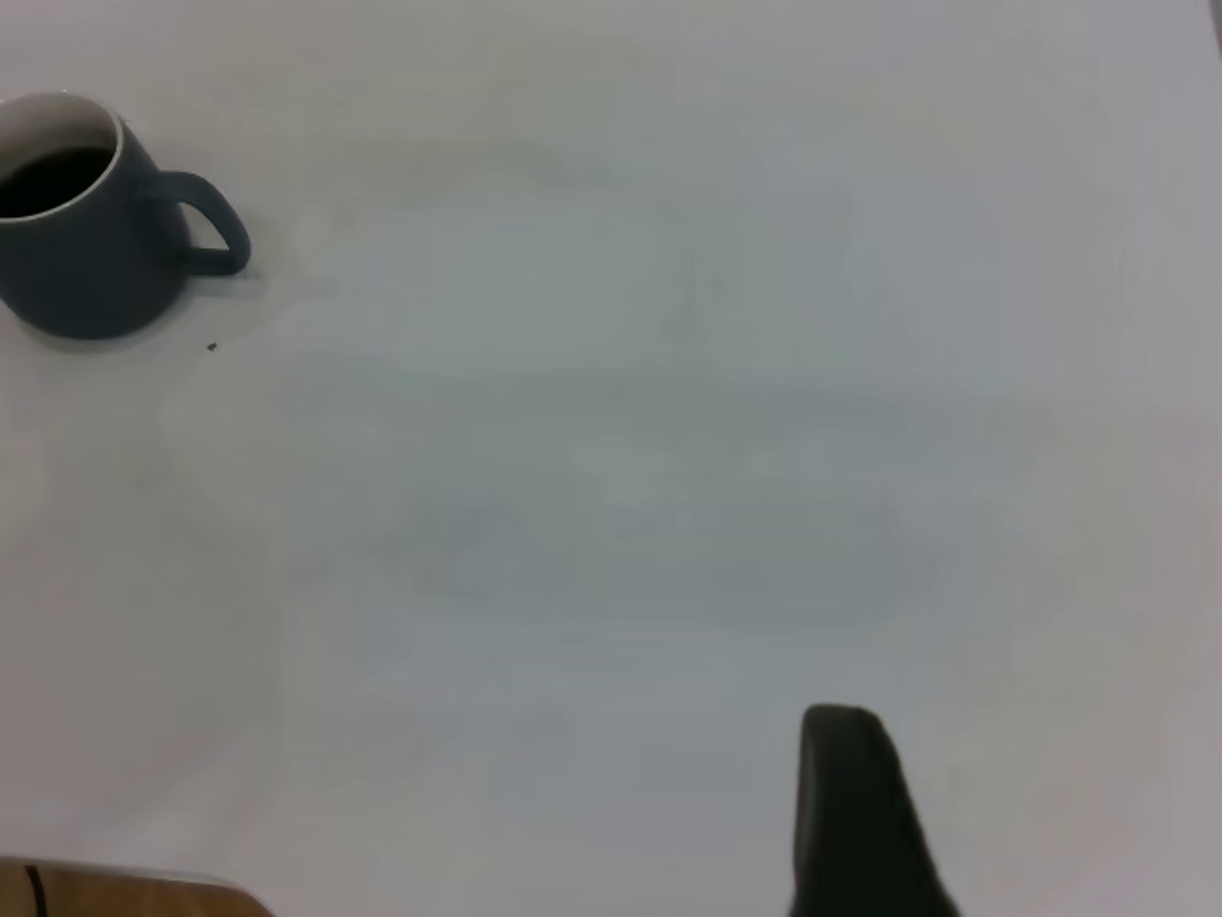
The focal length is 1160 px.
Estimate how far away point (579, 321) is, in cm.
58.0
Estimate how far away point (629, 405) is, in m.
0.555
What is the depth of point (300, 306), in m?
0.583
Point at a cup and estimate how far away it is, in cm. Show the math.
Pixel: (79, 239)
Edge pixels: (125, 123), (125, 335)
Apparent span = 335 - 123 = 212 px
Physical span ≈ 10.2 cm
Distance = focal length · physical span / apparent span = 1160 · 10.2 / 212 = 55.8 cm
